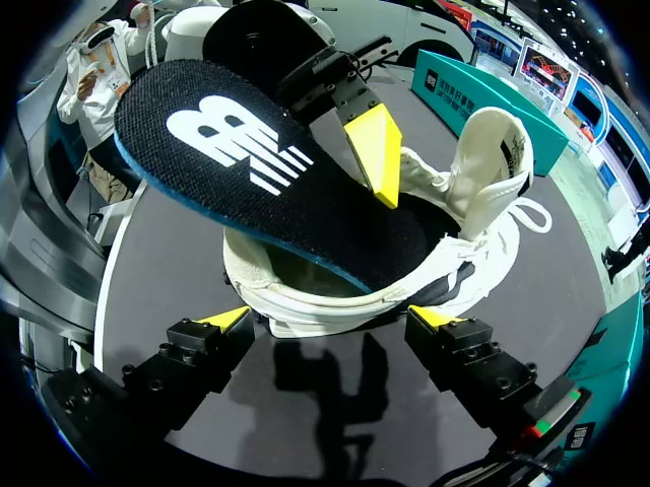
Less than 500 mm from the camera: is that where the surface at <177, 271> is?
Yep.
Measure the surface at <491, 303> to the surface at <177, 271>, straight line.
Roughly 361 mm.
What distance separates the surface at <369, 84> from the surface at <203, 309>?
Roughly 638 mm.
